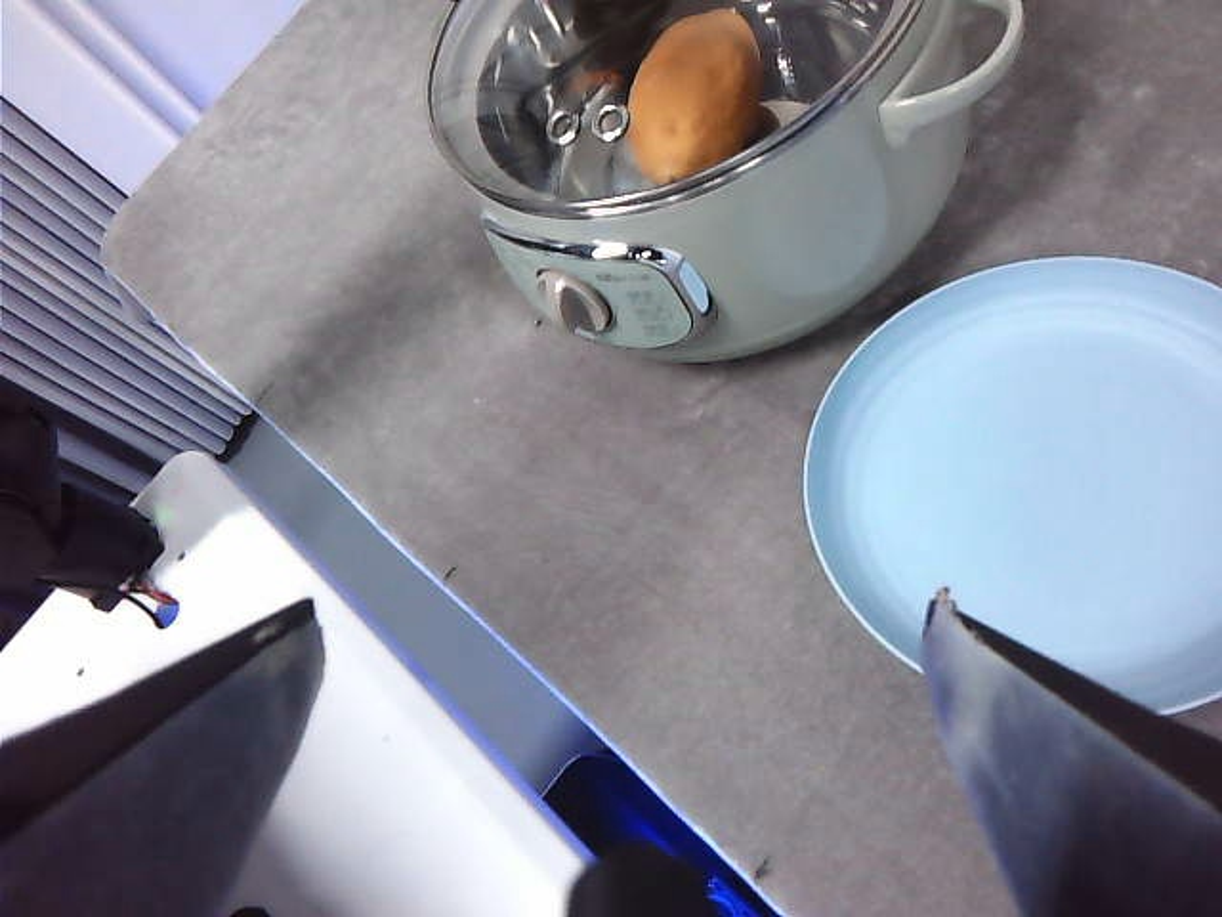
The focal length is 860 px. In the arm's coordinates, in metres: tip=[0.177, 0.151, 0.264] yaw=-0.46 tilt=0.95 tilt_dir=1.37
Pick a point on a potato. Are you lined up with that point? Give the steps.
Potato: at (695, 94)
Where the gripper would land if lowered vertically: (836, 831)
Gap right in the image ≈ -0.014 m
Gap up in the image ≈ 0.306 m
Image right, in the arm's axes = (cos(yaw), sin(yaw)) = (cos(-0.46), sin(-0.46)) = (0.896, -0.444)
Image up, in the arm's axes = (-sin(yaw), cos(yaw)) = (0.444, 0.896)
Move = gap right × image right + gap up × image up = -0.014 × (0.896, -0.444) + 0.306 × (0.444, 0.896) = (0.123, 0.280) m
Goal = tip + move = (0.177, 0.151) + (0.123, 0.280) = (0.300, 0.431) m
Length of the move = √(0.123² + 0.280²) = 0.306 m
Lined up (within 0.02 m)? 0.306 ≥ 0.02, so no
